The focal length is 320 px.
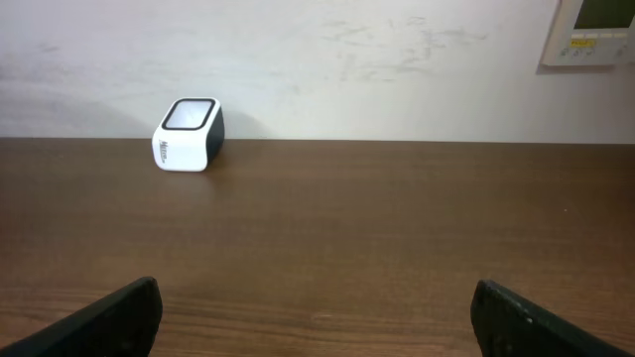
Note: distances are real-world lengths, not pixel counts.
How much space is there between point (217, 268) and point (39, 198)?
333 mm

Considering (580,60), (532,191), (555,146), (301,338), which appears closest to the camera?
(301,338)

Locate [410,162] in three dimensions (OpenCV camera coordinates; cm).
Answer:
(16.2, -2.6, 54.6)

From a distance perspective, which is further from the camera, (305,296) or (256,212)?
(256,212)

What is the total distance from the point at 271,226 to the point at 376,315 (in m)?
0.169

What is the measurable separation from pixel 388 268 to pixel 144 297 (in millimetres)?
284

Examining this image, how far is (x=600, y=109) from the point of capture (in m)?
0.566

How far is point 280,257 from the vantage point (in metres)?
0.351

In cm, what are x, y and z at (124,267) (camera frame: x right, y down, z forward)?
(-20.4, 9.6, 34.2)

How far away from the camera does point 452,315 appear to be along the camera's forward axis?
0.283 meters

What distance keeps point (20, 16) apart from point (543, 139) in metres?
0.976

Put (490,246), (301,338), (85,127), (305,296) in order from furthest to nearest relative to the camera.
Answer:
1. (85,127)
2. (490,246)
3. (305,296)
4. (301,338)

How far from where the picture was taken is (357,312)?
11.35 inches

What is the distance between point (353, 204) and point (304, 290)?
0.158m

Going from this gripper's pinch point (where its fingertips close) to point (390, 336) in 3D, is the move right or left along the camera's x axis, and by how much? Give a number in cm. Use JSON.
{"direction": "right", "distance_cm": 6.3}

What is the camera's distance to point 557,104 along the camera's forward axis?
0.568m

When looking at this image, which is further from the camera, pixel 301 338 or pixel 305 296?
pixel 305 296

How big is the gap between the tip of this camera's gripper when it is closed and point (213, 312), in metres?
0.232

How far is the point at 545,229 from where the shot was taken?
38.5 cm

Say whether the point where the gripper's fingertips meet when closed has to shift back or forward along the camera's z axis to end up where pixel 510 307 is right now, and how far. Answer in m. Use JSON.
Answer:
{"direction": "back", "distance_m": 0.018}

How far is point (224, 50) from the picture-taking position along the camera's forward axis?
56.7cm

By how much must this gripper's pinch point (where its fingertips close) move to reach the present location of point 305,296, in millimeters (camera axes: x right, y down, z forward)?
(-9, 78, 210)

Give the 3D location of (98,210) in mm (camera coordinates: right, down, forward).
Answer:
(-294, 45, 435)

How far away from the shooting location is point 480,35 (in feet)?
1.716

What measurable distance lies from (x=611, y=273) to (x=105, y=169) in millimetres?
704

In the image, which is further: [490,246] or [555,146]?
[555,146]

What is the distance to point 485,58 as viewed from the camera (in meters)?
0.540
